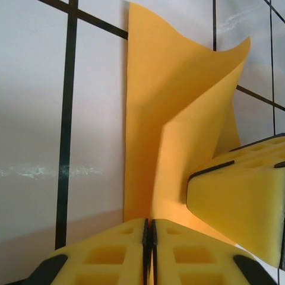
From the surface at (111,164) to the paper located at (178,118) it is 0.035 m.
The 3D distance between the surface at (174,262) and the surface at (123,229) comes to 0.025 m.
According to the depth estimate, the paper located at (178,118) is 0.102 m from the camera.
